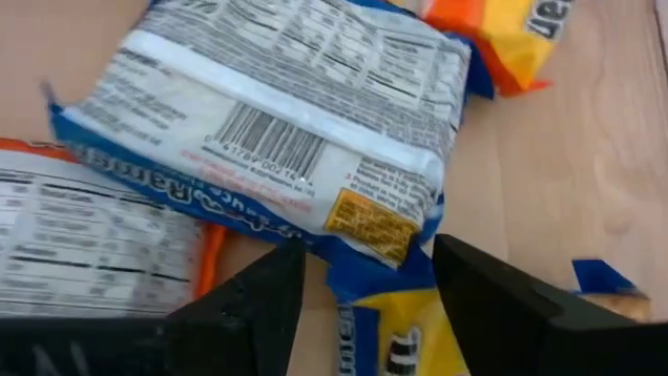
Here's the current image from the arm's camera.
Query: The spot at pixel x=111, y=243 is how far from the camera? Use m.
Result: 0.099m
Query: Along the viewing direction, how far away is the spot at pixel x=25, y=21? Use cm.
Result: 13.8cm
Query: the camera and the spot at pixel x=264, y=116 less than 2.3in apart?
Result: no
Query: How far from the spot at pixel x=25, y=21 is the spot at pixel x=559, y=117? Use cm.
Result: 23.4cm
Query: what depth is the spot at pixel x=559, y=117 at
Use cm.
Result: 15.6cm
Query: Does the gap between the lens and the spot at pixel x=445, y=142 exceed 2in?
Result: yes
